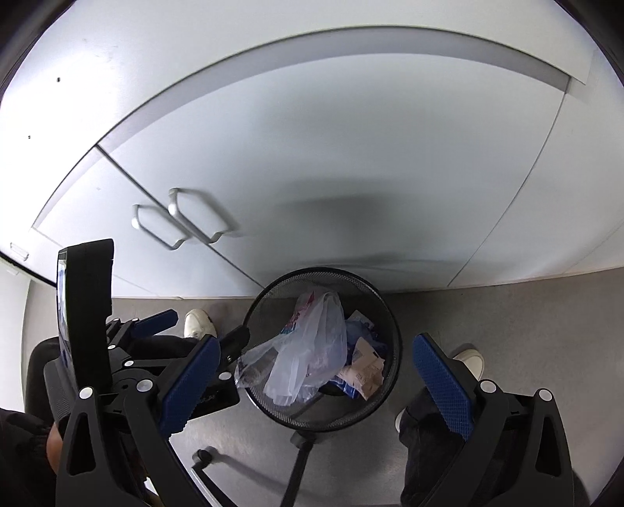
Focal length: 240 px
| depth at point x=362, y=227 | 29.2 centimeters. |
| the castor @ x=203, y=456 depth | 50.0 centimeters. |
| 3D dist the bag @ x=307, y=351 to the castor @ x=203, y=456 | 57.8 centimeters. |
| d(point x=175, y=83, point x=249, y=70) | 5.0 centimeters. |
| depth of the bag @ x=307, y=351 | 34.2 centimeters. |
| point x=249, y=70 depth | 10.7 centimeters. |
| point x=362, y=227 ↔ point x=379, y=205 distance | 4.7 centimeters. |
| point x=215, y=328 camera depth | 61.4 centimeters. |
